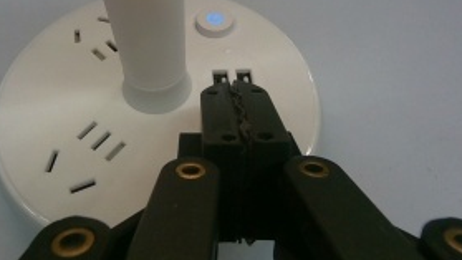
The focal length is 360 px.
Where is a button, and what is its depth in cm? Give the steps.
Pixel: (216, 20)
Edges: (196, 23), (234, 23)
Apparent size = 234 - 196 = 38 px
Physical size ≈ 1.5 cm
Distance from the camera = focal length × physical size / apparent size = 360 × 1.5 / 38 = 14.2 cm
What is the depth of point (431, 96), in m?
0.164
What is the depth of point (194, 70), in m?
0.134
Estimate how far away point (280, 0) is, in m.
0.204
